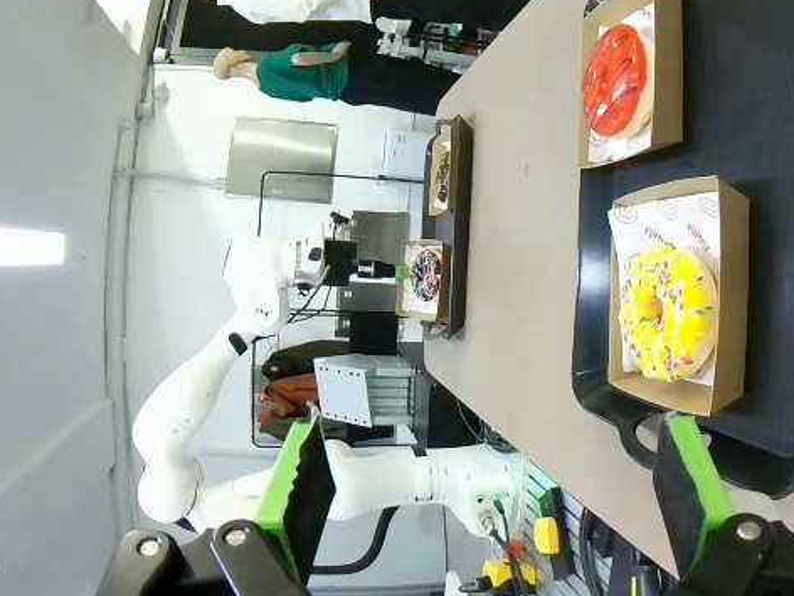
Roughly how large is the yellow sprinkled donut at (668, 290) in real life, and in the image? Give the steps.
Actual size: about 8.8 cm
Edge pixels: (665, 379), (671, 246)
Apparent size = sqrt((671 - 665)^2 + (379 - 246)^2) = 133 px
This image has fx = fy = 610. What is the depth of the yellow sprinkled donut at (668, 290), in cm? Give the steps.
Depth = focal length * actual size / apparent size = 610 * 8.8 / 133 = 40.4 cm
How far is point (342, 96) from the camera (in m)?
3.02
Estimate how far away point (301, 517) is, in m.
0.11
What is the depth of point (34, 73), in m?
2.46
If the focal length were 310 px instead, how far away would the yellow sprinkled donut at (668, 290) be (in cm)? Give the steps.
Depth = focal length * actual size / apparent size = 310 * 8.8 / 133 = 20.5 cm
